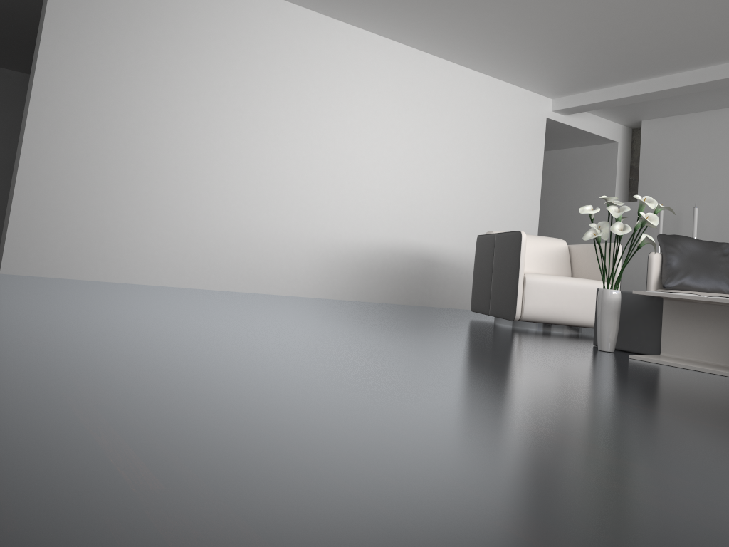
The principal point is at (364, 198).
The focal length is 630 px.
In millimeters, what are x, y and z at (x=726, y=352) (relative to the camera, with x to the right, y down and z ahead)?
(1647, 703, 2851)

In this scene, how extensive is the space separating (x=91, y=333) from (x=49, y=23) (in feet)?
10.8

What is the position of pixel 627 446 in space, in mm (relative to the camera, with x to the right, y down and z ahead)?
(482, 454, 1149)

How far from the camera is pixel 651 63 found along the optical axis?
5921 mm

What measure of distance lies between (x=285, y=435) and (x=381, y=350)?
1240 millimetres

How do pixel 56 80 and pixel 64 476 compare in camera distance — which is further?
pixel 56 80

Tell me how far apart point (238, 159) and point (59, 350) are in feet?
12.0

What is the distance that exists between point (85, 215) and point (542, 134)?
16.3ft

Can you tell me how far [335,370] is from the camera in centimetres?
165

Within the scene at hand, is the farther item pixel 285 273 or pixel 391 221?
pixel 391 221

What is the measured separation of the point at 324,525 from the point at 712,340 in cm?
282

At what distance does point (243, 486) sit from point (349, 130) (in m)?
5.07

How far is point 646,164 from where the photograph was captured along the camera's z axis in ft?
25.2

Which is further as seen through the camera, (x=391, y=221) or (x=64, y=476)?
(x=391, y=221)

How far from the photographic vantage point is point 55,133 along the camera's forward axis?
14.2ft

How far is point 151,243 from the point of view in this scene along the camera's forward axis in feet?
15.3

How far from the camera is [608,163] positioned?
8.12 meters

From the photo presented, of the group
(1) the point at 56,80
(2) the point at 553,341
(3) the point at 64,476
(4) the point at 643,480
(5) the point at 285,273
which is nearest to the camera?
(3) the point at 64,476

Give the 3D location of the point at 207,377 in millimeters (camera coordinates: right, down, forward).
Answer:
(-344, 392, 1374)

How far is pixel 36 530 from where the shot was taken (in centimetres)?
57

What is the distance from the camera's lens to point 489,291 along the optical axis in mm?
4655

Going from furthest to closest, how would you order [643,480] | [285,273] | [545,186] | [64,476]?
1. [545,186]
2. [285,273]
3. [643,480]
4. [64,476]

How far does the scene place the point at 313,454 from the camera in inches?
35.0
